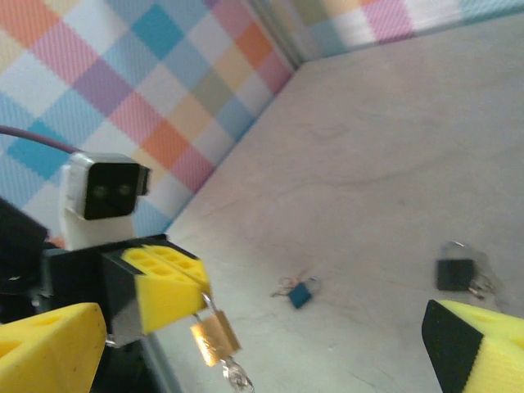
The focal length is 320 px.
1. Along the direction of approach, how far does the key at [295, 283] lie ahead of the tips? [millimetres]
Approx. 253 mm.
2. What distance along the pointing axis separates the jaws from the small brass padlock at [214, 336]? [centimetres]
Approx. 5.8 cm.
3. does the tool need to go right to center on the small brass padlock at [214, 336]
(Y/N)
N.
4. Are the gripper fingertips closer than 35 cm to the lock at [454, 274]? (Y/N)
Y.
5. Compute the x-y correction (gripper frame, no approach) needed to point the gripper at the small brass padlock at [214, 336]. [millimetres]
Left: 26 mm, down: 76 mm.
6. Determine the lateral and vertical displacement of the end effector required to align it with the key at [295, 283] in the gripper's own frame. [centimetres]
Right: 4.6 cm, down: 20.8 cm.
